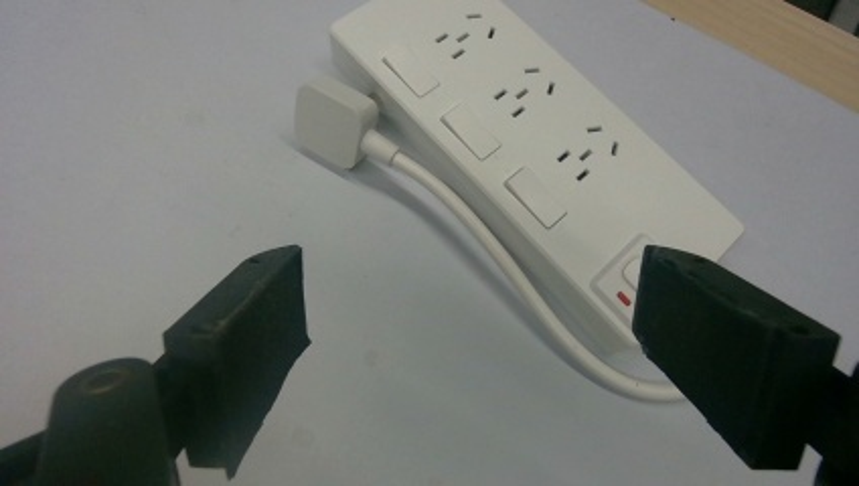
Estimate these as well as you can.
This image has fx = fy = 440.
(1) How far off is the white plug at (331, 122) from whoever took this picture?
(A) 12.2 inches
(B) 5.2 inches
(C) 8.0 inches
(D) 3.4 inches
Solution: (C)
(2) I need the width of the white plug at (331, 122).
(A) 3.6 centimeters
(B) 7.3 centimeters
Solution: (A)
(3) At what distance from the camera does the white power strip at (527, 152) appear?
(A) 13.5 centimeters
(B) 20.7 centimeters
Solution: (B)
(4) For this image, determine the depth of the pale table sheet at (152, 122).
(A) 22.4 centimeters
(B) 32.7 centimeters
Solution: (A)
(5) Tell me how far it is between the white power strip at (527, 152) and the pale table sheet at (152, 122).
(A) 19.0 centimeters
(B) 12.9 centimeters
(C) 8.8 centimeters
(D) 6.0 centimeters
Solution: (A)
